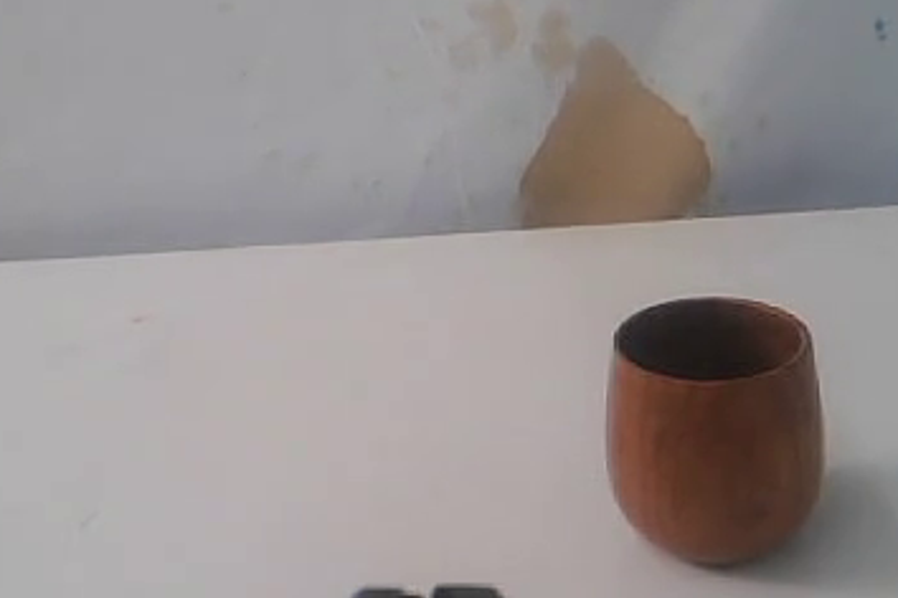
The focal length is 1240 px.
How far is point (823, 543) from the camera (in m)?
0.44
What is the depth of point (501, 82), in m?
0.73
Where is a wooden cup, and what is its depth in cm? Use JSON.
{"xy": [714, 426], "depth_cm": 40.0}
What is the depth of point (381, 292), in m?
0.68
